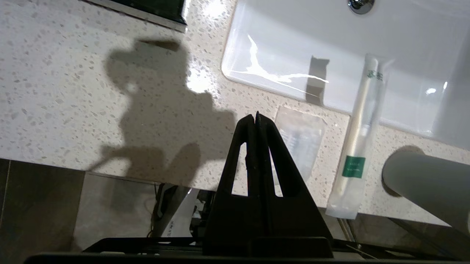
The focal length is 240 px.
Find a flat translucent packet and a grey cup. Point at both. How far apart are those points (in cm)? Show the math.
Flat translucent packet: at (301, 141), depth ≈ 29.2 cm
Grey cup: at (429, 183), depth ≈ 26.9 cm
Difference in the image plane ≈ 14.9 cm
Depth difference = 29.2 - 26.9 = 2.3 cm
Distance = √(difference in the image plane² + depth difference²) = √(14.9² + 2.3²) = 15.1 cm
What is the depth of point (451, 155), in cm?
36.0
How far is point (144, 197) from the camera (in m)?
1.194
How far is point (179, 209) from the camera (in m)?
0.945
